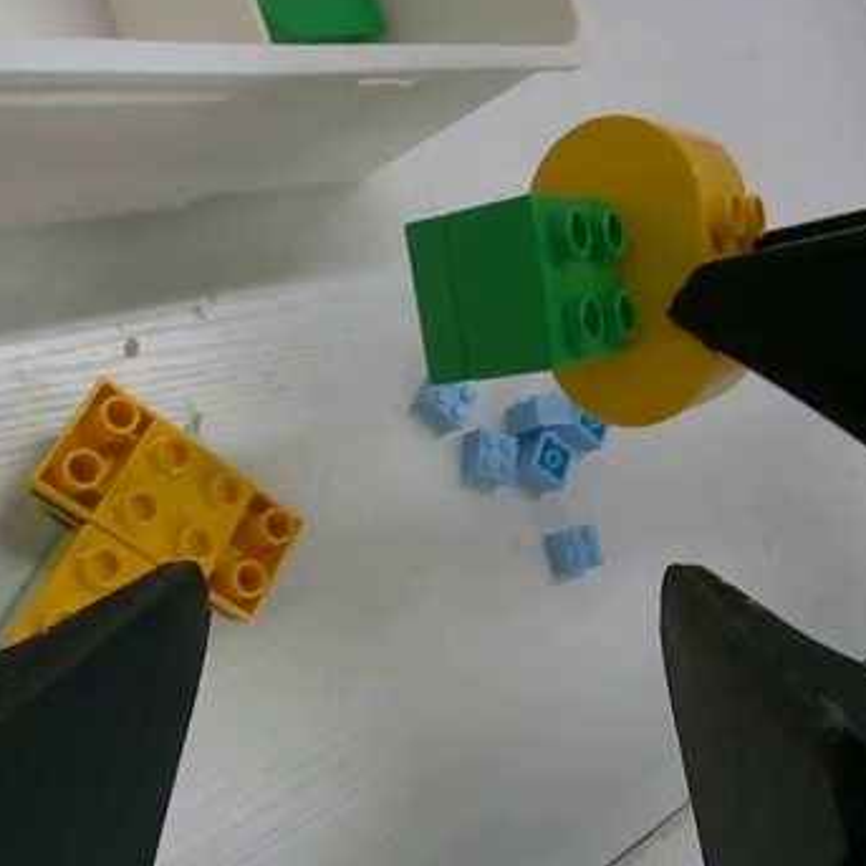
Which would survive longer if the image were gradually cropped from the left: the green lego at (533, 261) or the yellow lego at (690, 213)?
Answer:
the yellow lego
Turn this picture upside down. Is the green lego at (533, 261) then on the right or left of the yellow lego at (690, 213)?
Answer:
right
